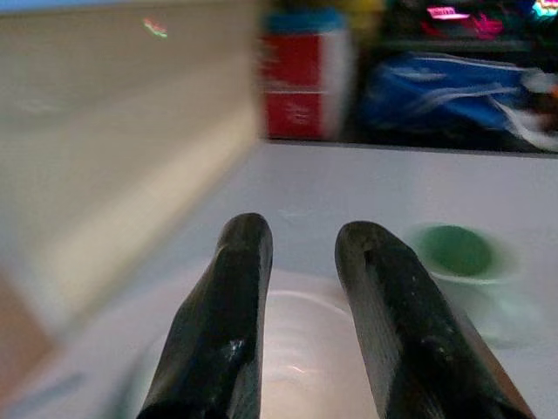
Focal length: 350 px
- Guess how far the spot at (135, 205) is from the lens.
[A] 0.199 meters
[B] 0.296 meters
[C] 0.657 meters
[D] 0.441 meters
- D
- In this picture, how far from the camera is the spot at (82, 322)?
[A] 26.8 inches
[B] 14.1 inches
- B
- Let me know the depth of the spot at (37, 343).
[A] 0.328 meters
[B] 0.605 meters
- A
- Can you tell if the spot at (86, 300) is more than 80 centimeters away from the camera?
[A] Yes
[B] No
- B
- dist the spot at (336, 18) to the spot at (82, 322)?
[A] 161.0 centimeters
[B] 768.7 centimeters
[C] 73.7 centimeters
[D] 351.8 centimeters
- C
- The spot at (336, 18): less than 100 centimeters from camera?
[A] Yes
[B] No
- A
